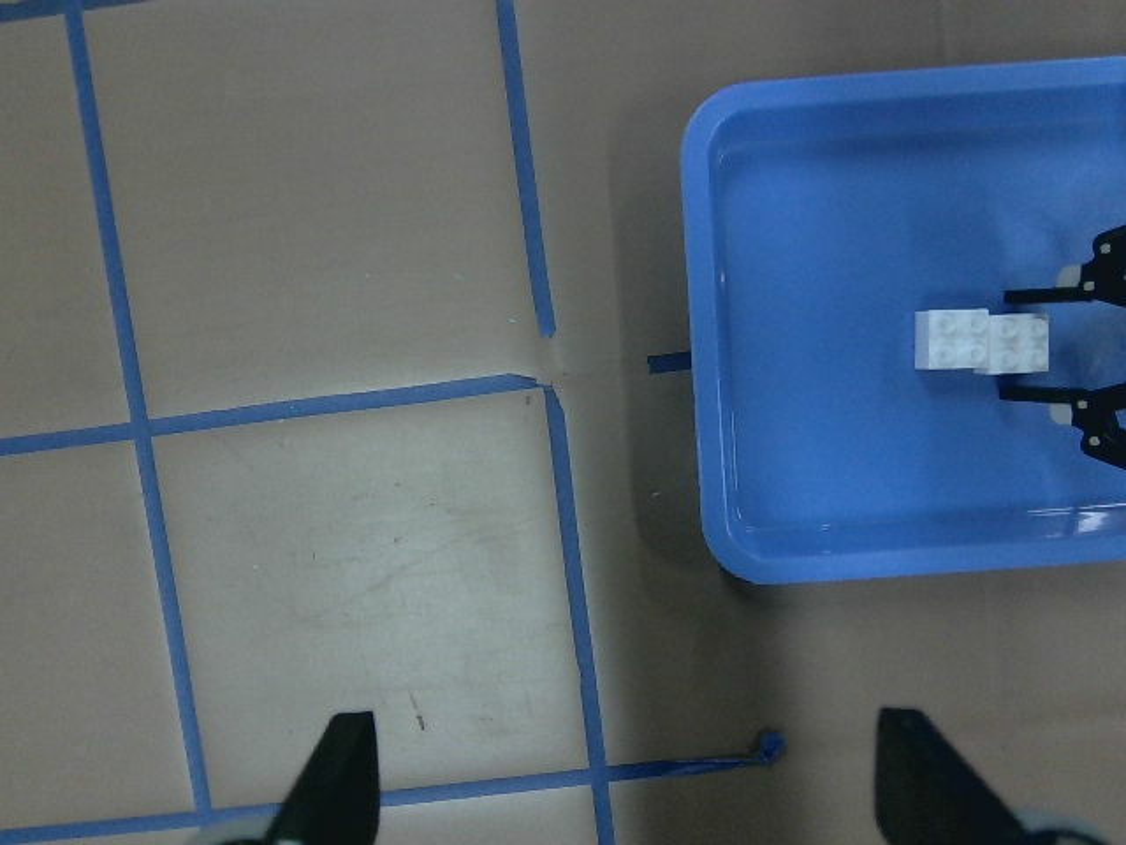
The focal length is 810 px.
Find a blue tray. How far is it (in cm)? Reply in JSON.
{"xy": [854, 203], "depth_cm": 45.6}
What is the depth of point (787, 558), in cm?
44.6
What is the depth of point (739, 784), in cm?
48.9
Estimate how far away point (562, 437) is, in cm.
47.2
